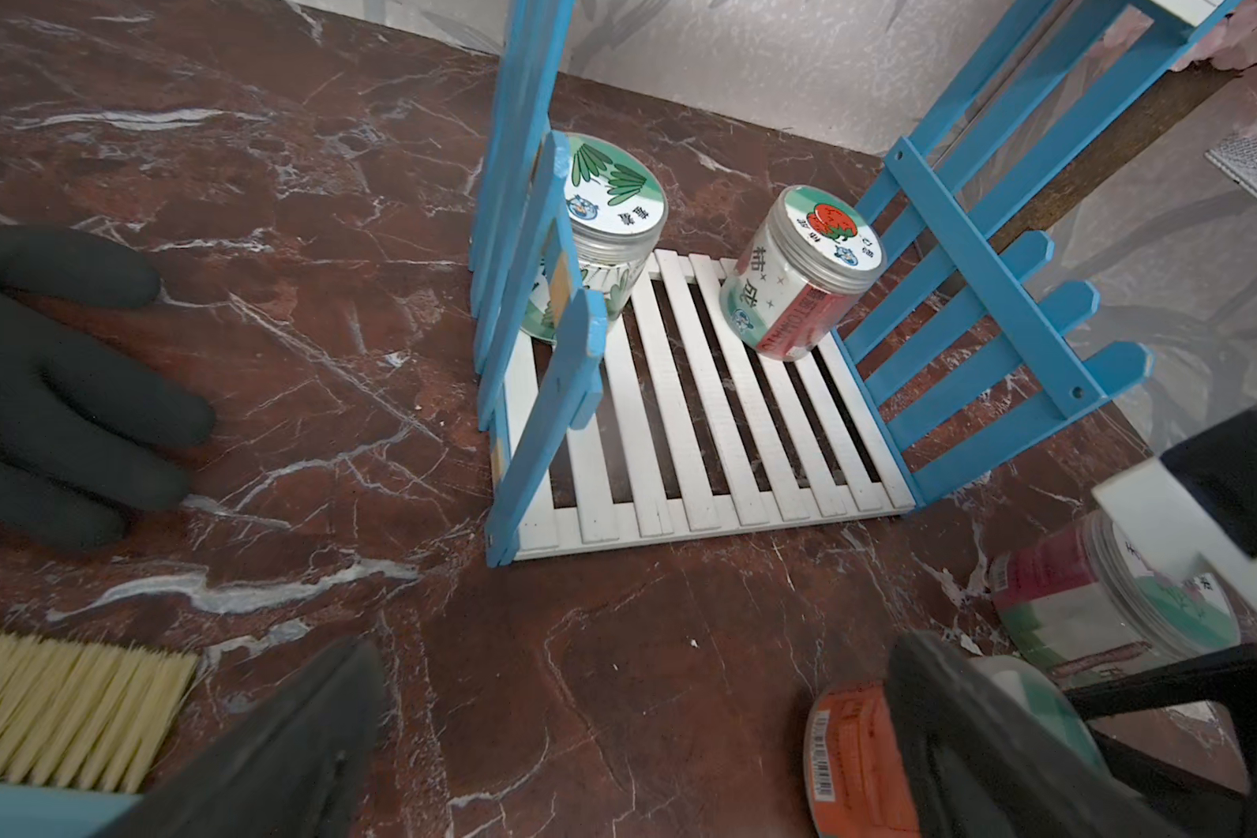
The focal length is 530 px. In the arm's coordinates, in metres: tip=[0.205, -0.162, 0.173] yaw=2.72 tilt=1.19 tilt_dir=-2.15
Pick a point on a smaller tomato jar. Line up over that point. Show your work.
Smaller tomato jar: pixel (812, 263)
Spot straight below the gripper: (484, 755)
Offset right in the picture ≈ 0.147 m
Offset up in the picture ≈ 0.235 m
Picture right, in the arm's axes = (cos(yaw), sin(yaw)) = (cos(2.72), sin(2.72)) = (-0.912, 0.409)
Picture up, in the arm's axes = (-sin(yaw), cos(yaw)) = (-0.409, -0.912)
Move = offset right × picture right + offset up × picture up = 0.147 × (-0.912, 0.409) + 0.235 × (-0.409, -0.912) = (-0.230, -0.154) m
Target = tip + move = (0.205, -0.162) + (-0.230, -0.154) = (-0.025, -0.316) m
Length of the move = √((-0.230)² + (-0.154)²) = 0.277 m
Lined up to begin with (within 0.02 m)? 0.277 ≥ 0.02, so no
